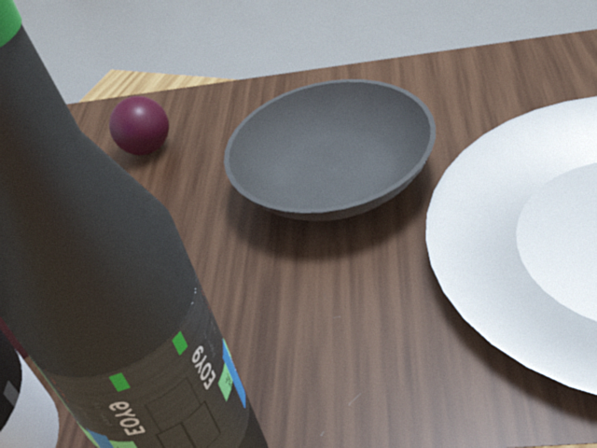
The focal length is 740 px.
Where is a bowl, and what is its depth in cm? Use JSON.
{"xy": [330, 148], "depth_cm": 46.6}
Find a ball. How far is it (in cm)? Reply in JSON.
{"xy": [139, 125], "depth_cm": 47.9}
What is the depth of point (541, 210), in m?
0.393
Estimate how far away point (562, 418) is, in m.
0.309
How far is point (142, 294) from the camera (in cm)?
21.4
